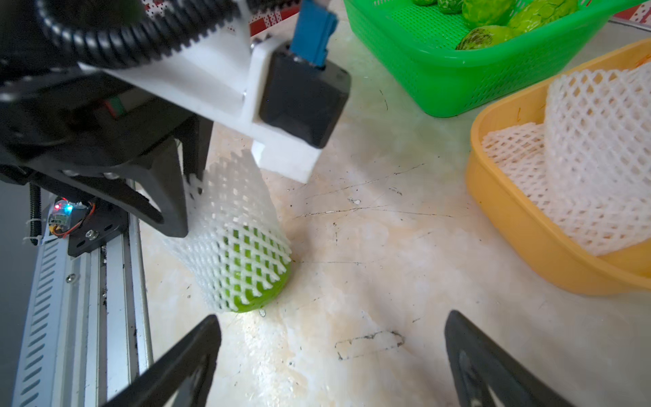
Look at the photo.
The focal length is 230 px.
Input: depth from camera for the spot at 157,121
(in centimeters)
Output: It's roughly 10.0 cm from the lens.
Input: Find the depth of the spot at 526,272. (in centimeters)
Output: Depth: 19.5 cm.
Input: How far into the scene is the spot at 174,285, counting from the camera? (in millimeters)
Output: Somewhere near 250 mm.
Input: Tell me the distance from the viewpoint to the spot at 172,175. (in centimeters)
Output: The depth is 11.6 cm.
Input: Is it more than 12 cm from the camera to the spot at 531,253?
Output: yes
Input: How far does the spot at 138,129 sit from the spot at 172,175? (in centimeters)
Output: I get 2.9 cm.
